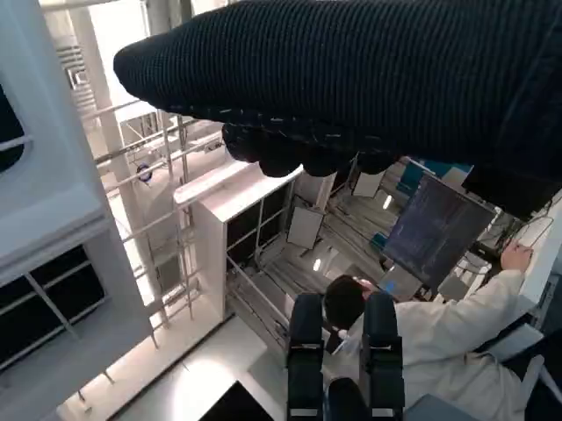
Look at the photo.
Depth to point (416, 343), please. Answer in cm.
about 88.7 centimetres
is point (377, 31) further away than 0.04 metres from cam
yes
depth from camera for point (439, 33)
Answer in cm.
about 6.0 centimetres
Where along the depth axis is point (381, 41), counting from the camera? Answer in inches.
about 2.6 inches
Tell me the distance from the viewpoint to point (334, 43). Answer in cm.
about 6.9 centimetres
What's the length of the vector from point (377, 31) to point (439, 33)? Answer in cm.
about 1.1 centimetres
